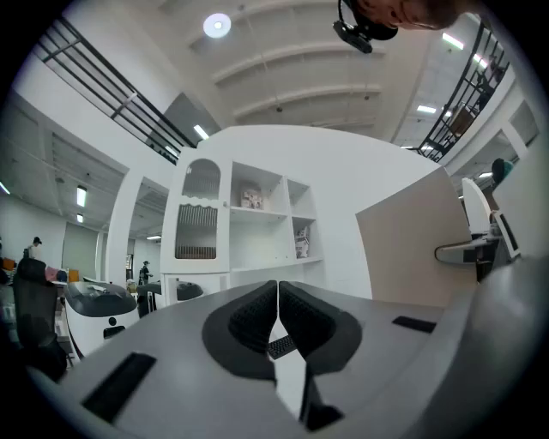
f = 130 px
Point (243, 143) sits 6.1 ft from the camera.
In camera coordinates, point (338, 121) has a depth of 13.5 ft.
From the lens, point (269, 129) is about 6.1 ft away.
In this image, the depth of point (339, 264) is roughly 3.2 ft.
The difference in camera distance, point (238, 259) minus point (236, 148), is -3.4 ft.
